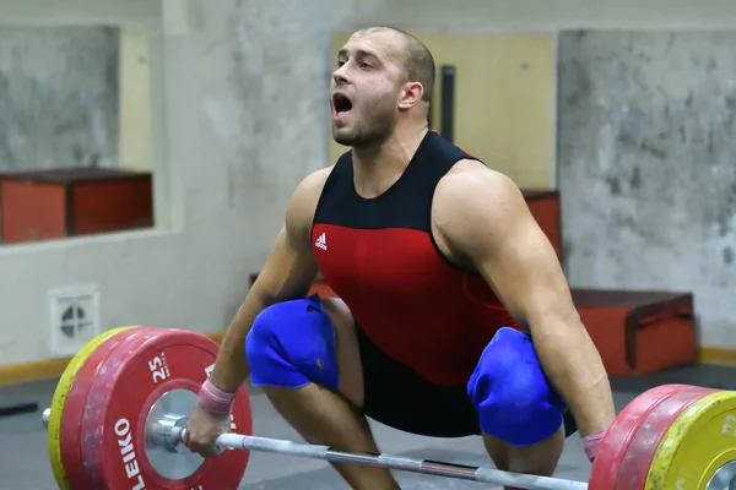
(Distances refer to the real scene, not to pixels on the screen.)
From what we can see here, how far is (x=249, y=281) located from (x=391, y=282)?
18.5 ft

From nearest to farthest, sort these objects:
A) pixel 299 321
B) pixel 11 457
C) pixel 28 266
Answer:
pixel 299 321 < pixel 11 457 < pixel 28 266

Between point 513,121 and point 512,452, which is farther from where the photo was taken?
point 513,121

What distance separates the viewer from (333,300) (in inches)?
205

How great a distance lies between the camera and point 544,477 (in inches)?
171

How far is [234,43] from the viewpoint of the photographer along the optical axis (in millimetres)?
10143

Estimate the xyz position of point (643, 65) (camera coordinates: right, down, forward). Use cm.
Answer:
(103, -67, 959)

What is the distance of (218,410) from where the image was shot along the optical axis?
5353 mm

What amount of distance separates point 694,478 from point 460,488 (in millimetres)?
2360

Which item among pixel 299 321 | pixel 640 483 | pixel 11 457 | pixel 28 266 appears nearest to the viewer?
pixel 640 483

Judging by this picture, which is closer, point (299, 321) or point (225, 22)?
point (299, 321)

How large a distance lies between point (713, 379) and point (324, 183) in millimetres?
4165

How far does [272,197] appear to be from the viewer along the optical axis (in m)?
10.5

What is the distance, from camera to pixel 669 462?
4001 mm

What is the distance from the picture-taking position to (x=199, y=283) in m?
10.1

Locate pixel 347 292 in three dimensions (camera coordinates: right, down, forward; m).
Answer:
(-0.04, 0.09, 4.90)

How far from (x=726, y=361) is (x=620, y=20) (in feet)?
4.42

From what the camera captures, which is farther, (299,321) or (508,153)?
(508,153)

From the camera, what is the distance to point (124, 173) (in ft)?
32.4

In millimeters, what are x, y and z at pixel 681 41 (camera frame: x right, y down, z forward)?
(1157, -754, 9439)

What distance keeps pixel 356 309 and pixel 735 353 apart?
4748mm

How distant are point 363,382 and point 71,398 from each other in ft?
2.38

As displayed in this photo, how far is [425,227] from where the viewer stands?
4660 millimetres
